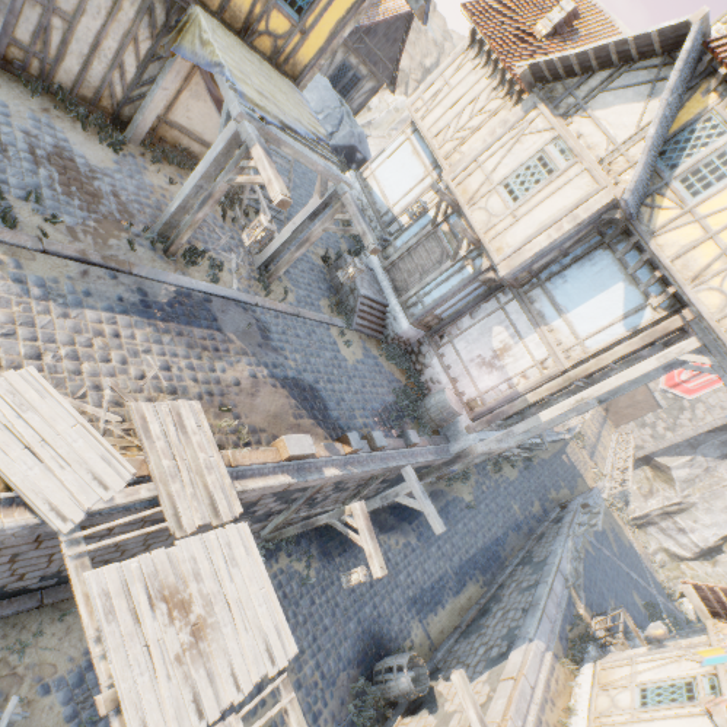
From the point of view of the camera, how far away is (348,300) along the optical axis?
14080 millimetres

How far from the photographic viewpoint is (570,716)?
11.4 meters

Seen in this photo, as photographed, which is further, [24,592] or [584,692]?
[584,692]

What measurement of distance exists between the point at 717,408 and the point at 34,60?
156ft

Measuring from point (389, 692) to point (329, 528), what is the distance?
432cm

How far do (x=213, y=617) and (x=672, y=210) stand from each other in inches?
503

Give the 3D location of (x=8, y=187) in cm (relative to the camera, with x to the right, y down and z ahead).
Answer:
(-568, -280, 716)

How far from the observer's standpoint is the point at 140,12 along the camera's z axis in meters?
8.83

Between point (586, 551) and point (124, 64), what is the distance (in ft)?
71.5

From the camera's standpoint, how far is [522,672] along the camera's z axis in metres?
10.7

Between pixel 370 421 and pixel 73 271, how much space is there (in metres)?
7.29

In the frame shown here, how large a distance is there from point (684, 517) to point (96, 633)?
46.4 m

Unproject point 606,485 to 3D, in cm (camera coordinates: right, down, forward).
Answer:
(1384, 713, 2770)

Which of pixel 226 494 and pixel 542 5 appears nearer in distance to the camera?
pixel 226 494

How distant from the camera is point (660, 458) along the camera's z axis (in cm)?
4234

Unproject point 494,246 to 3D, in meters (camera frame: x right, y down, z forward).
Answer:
(3.53, -3.15, 13.44)

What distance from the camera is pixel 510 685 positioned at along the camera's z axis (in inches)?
403

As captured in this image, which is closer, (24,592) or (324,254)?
(24,592)

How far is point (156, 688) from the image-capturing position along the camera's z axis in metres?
4.70

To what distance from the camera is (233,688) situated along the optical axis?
5.30 meters

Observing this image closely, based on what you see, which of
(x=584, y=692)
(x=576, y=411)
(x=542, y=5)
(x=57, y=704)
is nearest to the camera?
(x=57, y=704)

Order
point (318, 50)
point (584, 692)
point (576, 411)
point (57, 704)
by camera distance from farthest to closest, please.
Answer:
point (576, 411), point (584, 692), point (318, 50), point (57, 704)

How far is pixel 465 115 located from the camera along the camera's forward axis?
53.0 ft
